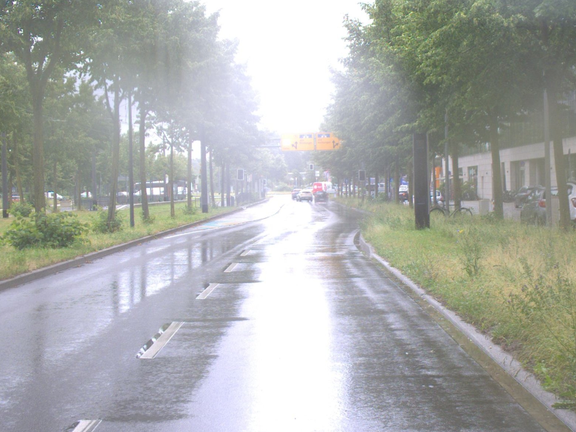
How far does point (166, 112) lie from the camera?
2309 inches

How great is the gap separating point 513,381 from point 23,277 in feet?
32.6

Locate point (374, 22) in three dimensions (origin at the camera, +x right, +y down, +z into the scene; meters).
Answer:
(3.23, -7.23, 47.63)

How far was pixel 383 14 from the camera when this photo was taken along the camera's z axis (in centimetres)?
4944

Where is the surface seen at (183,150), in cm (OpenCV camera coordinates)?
(-488, -302, 5924)

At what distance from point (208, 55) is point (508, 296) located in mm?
35936

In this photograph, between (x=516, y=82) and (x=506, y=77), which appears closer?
(x=506, y=77)

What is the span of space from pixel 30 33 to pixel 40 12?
583mm

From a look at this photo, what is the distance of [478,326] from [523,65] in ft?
56.8

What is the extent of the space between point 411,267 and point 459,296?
656 cm

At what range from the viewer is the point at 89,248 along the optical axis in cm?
2660

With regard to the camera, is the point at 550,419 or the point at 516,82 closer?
the point at 550,419

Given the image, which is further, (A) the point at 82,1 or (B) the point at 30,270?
(A) the point at 82,1

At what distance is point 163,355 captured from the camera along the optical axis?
37.3ft

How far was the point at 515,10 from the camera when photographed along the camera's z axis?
2879 centimetres

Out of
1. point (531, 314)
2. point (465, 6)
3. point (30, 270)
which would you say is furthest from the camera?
point (465, 6)

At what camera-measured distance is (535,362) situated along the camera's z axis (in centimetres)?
1030

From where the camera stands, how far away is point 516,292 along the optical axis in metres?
13.0

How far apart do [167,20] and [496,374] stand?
28.0 m

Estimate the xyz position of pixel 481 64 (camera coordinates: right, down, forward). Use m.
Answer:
(4.22, -3.29, 27.65)

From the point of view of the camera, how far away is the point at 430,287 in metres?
18.2

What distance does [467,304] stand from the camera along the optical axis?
14.8m

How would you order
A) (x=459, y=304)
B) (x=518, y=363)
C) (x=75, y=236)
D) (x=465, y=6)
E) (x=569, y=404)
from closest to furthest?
(x=569, y=404) < (x=518, y=363) < (x=459, y=304) < (x=465, y=6) < (x=75, y=236)
